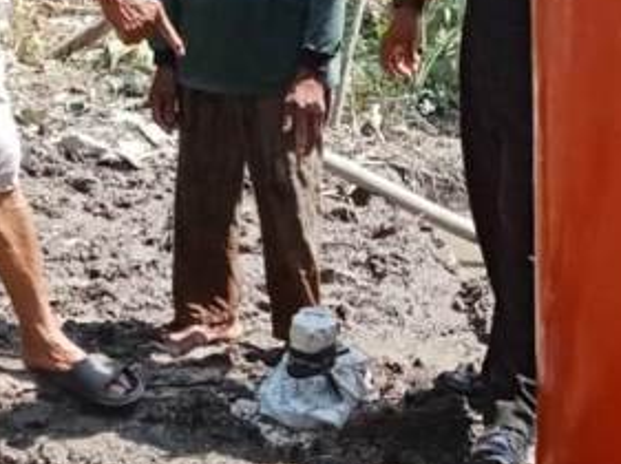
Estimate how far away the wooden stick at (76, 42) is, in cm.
631.1
